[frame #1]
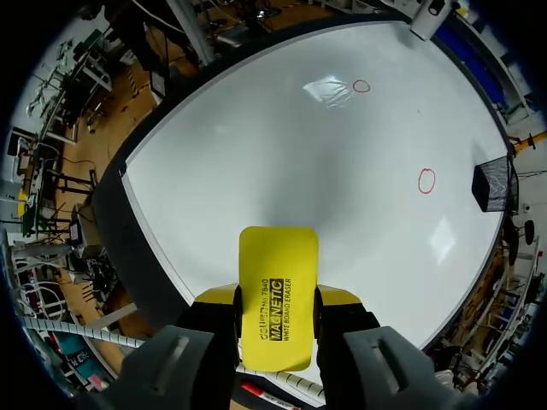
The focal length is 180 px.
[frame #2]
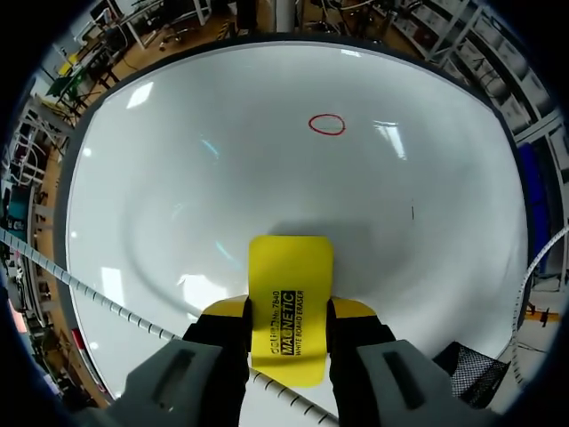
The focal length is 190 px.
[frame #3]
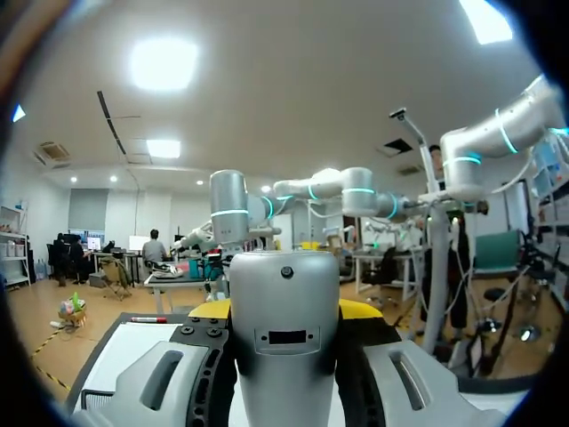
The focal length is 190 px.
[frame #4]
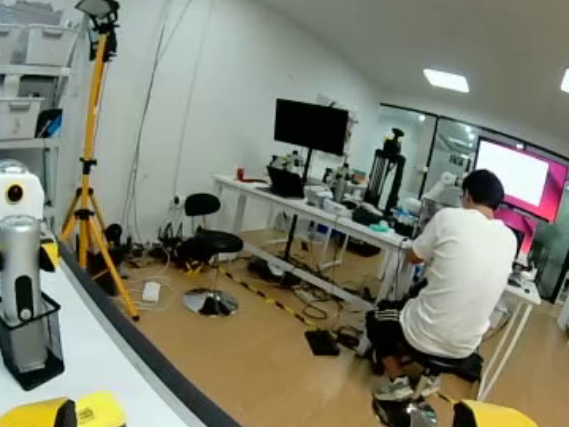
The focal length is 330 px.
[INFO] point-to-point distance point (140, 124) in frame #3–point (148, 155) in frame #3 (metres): 1.052
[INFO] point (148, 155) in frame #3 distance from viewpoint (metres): 2.671
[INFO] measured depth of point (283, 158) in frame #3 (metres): 3.498
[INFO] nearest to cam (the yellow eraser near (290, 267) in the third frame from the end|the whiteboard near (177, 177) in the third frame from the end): yellow eraser
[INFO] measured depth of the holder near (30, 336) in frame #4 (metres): 0.276
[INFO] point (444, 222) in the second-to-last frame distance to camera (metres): 0.691
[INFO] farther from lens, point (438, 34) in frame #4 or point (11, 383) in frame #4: point (438, 34) in frame #4
